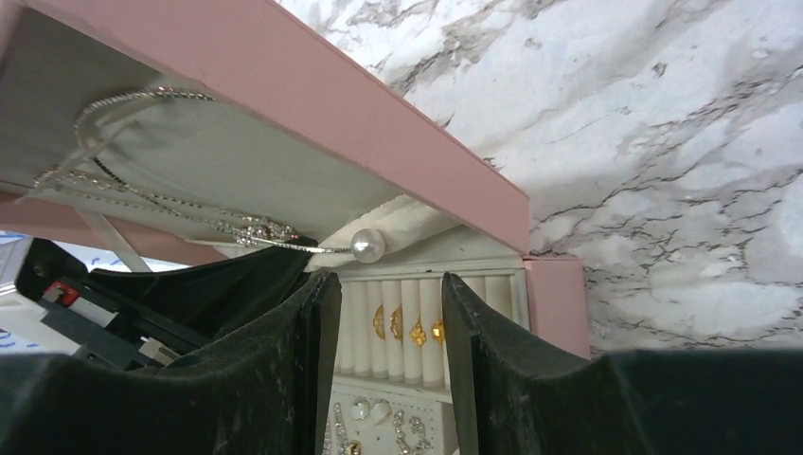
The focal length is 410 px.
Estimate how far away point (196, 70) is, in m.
0.08
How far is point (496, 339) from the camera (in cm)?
8.4
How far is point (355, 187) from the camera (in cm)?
16.3
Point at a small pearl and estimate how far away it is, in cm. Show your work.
Pixel: (369, 245)
Endpoints: (350, 245), (385, 245)
Span in pixels = 385 - 350 = 35 px
Physical span ~ 1.6 cm
Distance from the camera = focal length * physical span / span in pixels = 410 * 1.6 / 35 = 18.7 cm
